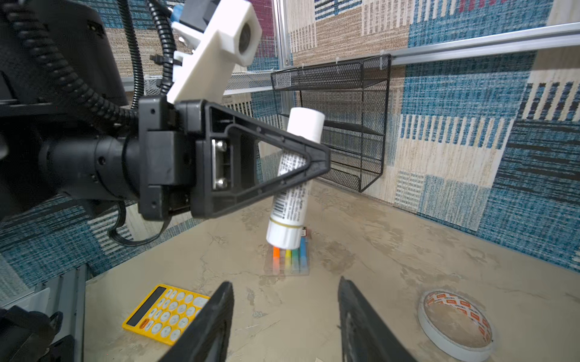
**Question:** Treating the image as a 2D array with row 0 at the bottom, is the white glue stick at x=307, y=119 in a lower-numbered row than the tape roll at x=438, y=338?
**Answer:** No

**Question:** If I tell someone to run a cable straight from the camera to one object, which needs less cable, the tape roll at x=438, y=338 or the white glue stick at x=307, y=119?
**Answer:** The white glue stick

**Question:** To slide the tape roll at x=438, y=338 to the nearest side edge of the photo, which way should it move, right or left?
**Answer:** Right

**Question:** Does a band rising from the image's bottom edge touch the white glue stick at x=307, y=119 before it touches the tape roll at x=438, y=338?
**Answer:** No

